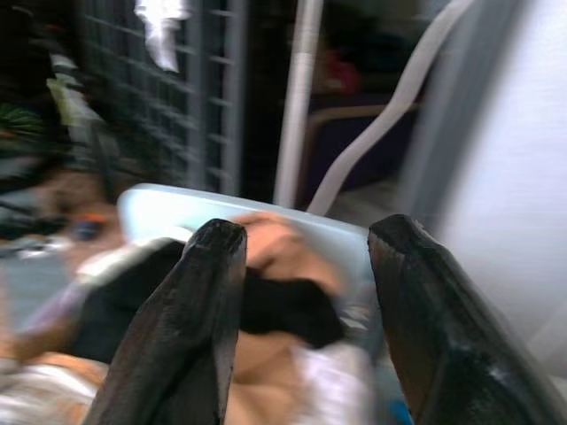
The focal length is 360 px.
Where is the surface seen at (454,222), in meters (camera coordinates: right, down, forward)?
(0.347, 0.030, 0.721)

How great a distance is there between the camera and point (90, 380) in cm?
25.1

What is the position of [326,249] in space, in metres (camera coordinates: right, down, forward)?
(0.057, 0.053, 0.462)

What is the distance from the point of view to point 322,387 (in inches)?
11.83

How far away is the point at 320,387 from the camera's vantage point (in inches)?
11.82

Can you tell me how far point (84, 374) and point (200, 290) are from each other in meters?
0.251

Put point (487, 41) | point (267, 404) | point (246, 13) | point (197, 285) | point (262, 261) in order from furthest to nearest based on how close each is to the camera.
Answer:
point (246, 13), point (487, 41), point (262, 261), point (267, 404), point (197, 285)

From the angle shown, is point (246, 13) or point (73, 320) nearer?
point (73, 320)

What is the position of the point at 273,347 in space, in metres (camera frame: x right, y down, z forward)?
(-0.008, 0.128, 0.328)

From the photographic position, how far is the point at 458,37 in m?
0.575

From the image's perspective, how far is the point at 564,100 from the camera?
0.539m

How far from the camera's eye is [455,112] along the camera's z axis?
62.8 centimetres

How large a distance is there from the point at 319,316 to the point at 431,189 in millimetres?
458

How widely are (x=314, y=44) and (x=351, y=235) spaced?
76.0cm

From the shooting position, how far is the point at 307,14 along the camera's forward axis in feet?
3.097

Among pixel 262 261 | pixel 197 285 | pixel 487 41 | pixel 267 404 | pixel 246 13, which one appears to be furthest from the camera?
pixel 246 13

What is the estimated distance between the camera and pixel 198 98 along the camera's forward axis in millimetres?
1160

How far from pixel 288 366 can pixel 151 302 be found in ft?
0.924

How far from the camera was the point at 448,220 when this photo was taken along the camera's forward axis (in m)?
0.728

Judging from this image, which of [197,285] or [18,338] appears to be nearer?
[197,285]

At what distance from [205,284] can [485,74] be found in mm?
686

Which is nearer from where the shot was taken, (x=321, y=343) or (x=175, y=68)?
(x=321, y=343)

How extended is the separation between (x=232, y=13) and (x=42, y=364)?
1003mm
